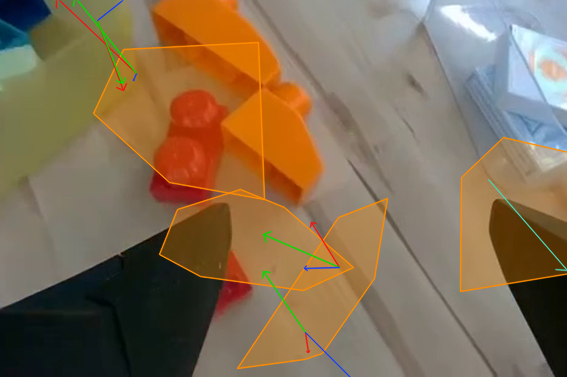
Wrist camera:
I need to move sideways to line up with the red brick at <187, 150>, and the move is 0.09m left.
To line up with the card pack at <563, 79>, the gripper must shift right.
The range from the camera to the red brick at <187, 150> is 0.21m.
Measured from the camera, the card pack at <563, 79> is 0.28m away.
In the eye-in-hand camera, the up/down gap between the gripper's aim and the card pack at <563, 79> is 0.01m up.
